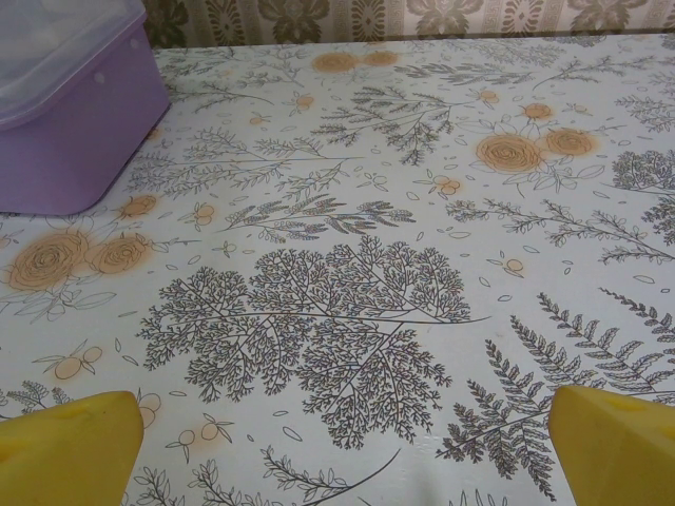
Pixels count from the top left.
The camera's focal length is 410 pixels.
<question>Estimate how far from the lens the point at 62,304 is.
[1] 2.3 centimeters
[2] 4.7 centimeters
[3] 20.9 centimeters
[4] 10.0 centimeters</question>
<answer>3</answer>
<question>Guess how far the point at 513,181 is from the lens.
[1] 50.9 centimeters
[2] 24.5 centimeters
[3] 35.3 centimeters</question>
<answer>2</answer>
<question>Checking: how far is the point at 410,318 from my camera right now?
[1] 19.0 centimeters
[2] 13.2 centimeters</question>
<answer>1</answer>
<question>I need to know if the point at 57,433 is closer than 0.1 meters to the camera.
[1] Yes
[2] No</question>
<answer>1</answer>
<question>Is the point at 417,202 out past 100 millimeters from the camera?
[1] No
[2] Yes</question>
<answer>2</answer>
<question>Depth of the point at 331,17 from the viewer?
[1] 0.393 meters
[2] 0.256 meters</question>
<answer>1</answer>
